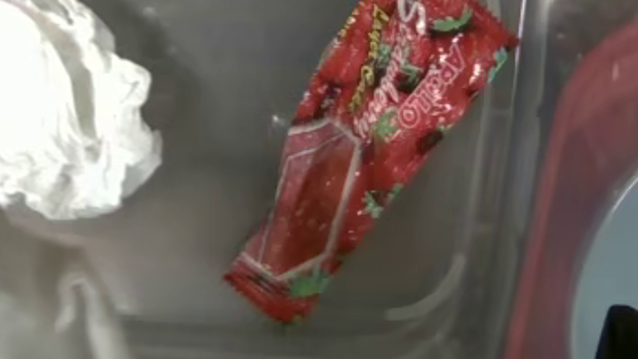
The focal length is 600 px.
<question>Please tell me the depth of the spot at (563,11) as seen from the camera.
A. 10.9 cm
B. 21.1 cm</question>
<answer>B.</answer>
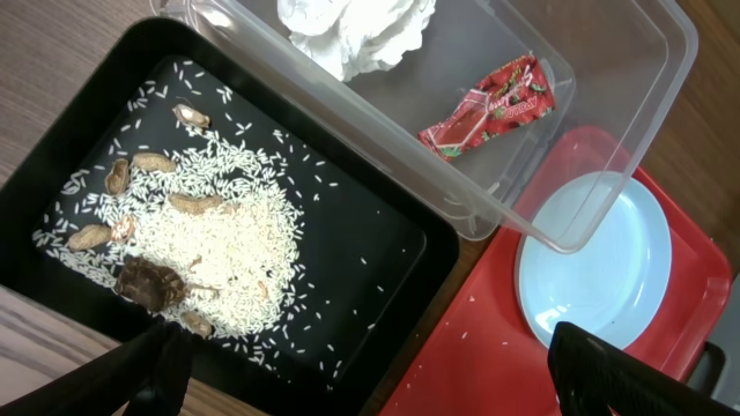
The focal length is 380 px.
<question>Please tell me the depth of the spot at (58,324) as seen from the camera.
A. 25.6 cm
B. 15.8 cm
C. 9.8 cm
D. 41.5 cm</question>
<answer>A.</answer>
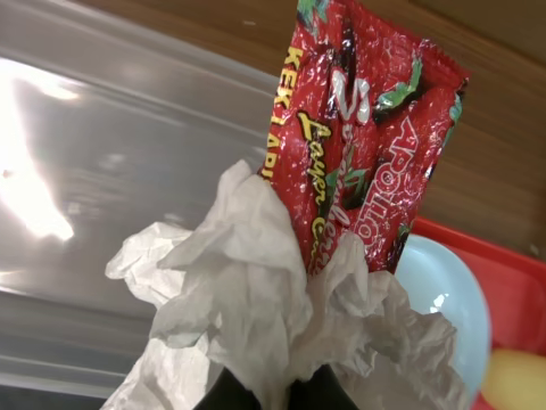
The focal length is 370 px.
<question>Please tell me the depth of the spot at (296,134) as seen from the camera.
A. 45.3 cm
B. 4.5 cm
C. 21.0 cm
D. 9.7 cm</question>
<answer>D.</answer>
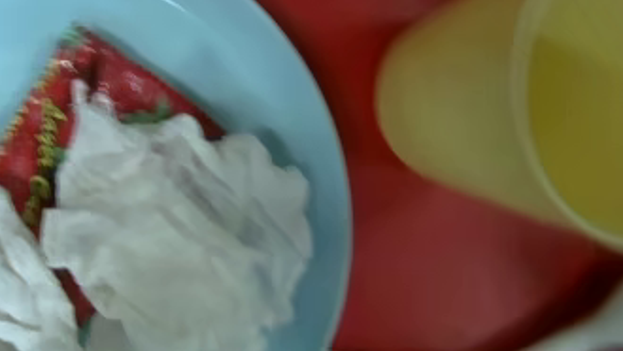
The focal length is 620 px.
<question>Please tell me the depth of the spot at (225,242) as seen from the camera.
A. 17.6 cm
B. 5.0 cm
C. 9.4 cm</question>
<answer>A.</answer>
